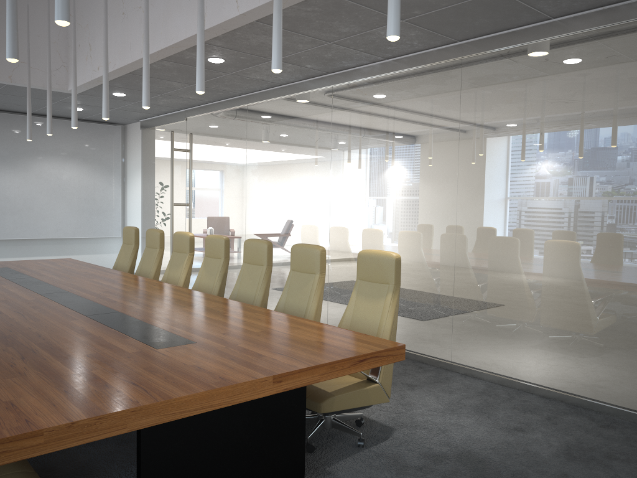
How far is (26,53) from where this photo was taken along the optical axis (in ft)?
27.2

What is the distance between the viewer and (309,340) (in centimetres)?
354

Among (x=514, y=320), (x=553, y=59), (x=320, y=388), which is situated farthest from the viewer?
(x=514, y=320)

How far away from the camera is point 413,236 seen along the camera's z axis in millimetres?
6340

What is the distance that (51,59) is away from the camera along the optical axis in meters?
8.52

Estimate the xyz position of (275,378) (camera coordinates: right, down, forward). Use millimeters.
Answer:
(-220, 706, 2802)

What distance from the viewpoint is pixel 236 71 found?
23.8 ft

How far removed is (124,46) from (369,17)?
11.6ft

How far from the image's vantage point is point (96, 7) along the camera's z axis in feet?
25.3

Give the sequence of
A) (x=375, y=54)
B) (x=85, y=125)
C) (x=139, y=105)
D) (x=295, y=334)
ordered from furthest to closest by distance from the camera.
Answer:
(x=85, y=125) > (x=139, y=105) > (x=375, y=54) > (x=295, y=334)

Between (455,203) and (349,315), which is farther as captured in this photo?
(455,203)

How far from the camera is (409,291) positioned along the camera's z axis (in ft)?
21.0

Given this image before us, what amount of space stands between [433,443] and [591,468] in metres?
1.07

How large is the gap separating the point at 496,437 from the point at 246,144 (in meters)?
6.04

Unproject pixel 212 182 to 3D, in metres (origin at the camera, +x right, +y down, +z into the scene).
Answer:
(-1.85, -1.00, 9.65)

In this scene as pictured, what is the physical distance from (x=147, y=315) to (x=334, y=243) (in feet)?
11.5

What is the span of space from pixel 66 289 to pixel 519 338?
4.43 meters

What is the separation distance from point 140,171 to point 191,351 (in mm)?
9495

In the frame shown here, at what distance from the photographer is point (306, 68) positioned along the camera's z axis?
7038 millimetres

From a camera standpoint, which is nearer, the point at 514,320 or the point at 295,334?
the point at 295,334

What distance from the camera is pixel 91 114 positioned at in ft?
36.5

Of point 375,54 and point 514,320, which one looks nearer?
point 514,320

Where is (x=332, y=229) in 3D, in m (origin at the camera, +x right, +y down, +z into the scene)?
(0.19, -0.12, 7.37)
